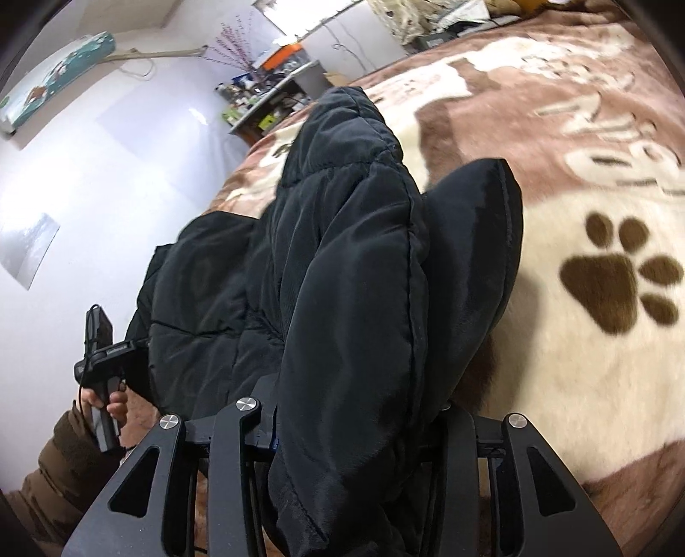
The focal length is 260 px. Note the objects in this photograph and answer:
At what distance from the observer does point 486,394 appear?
0.136 m

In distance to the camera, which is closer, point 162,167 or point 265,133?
point 162,167

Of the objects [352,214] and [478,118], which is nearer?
[352,214]

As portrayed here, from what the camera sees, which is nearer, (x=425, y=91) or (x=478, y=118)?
(x=478, y=118)

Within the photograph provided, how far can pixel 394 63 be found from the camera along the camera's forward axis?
2.446 ft

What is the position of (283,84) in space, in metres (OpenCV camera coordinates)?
(-0.362, -1.282, 1.272)

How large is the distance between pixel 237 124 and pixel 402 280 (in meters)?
2.084

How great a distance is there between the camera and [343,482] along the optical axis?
55 mm

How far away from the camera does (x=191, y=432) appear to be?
65 millimetres

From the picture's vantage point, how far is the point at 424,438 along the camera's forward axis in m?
0.070

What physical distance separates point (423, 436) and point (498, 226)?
0.263 ft

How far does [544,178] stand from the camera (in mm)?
179

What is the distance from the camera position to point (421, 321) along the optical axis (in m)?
0.069

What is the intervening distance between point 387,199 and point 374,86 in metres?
0.893

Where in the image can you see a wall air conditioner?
(55, 77)

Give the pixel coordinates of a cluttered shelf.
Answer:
(273, 98)

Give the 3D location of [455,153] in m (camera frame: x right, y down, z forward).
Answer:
(0.143, -0.167, 0.276)

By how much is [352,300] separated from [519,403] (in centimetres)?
13.5

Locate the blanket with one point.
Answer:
(578, 214)

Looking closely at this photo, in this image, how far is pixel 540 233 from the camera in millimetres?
164
